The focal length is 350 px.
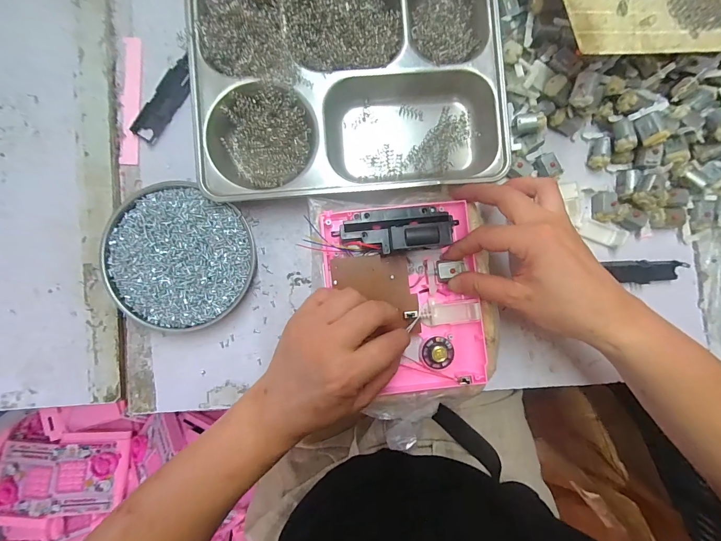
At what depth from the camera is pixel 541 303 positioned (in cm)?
25.1

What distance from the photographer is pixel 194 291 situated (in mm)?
321

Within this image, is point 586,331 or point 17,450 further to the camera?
point 17,450

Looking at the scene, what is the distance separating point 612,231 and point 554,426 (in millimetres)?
547

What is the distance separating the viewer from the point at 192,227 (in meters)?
0.325

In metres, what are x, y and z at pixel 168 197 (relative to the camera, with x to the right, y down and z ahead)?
(-0.176, -0.067, 0.322)

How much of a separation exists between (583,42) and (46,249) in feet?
1.652

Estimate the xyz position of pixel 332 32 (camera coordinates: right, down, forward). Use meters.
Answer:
(-0.025, -0.216, 0.317)

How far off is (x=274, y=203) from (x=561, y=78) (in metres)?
0.291

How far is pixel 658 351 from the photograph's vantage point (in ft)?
0.791

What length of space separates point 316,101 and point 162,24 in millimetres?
179

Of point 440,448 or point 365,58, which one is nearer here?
point 365,58

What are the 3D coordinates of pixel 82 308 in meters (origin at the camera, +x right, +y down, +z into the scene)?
(-0.260, 0.036, 0.328)

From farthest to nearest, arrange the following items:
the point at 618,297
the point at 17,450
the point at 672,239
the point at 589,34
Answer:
1. the point at 17,450
2. the point at 672,239
3. the point at 589,34
4. the point at 618,297

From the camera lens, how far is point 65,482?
0.709 m

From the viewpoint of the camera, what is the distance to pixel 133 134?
0.341 meters

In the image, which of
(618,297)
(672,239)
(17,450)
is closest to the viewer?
(618,297)

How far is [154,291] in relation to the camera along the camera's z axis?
315mm

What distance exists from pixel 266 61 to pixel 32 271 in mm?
295

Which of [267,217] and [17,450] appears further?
[17,450]

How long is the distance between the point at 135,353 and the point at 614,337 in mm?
402

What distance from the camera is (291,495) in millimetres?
398

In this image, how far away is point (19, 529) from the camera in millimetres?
765
